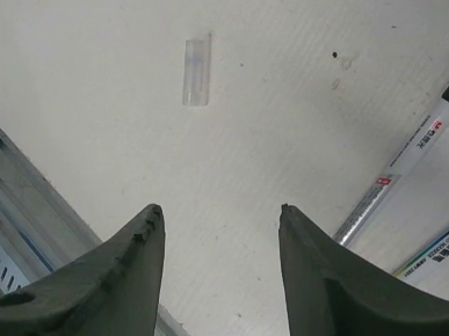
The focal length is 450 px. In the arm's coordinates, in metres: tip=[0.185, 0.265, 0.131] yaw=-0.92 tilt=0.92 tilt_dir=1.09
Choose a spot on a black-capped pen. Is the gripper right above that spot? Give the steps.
Black-capped pen: at (431, 139)
Spot straight below the gripper: (326, 177)
Offset right in the picture ≈ 0.053 m
Offset up in the picture ≈ 0.022 m
Picture right, in the arm's axes = (cos(yaw), sin(yaw)) = (cos(-0.92), sin(-0.92)) = (0.606, -0.796)
Picture up, in the arm's axes = (-sin(yaw), cos(yaw)) = (0.796, 0.606)
Move = offset right × picture right + offset up × picture up = 0.053 × (0.606, -0.796) + 0.022 × (0.796, 0.606) = (0.050, -0.029) m
Target = tip + move = (0.185, 0.265) + (0.050, -0.029) = (0.235, 0.236) m
Distance to move = √(0.050² + (-0.029)²) = 0.058 m
Lined up (within 0.02 m)? 0.058 ≥ 0.02, so no
